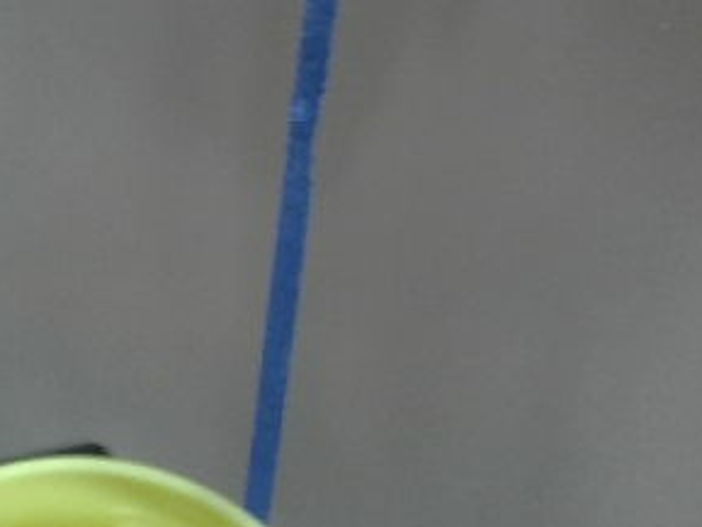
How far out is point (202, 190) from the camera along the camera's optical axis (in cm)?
34.0

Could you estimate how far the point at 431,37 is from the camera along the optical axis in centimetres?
29.1

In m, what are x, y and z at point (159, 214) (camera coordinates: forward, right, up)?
(0.351, -0.061, 0.015)

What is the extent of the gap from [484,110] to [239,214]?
8.5 centimetres

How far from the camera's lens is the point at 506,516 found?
1.124 ft

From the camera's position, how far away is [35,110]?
13.96 inches

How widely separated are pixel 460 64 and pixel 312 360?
108 mm

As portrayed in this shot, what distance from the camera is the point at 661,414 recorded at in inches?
12.12

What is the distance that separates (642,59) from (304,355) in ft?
0.450

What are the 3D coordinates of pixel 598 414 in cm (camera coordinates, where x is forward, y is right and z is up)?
(31.6, 6.7, -4.1)

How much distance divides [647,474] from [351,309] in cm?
9.4

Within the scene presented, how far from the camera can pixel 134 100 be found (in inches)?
13.25

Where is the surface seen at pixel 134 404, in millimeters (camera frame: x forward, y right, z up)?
(389, -76, -49)

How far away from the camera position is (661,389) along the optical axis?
1.000ft

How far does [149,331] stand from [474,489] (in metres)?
0.117

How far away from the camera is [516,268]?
308 mm

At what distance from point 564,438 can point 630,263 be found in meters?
0.058

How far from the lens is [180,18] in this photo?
319 mm
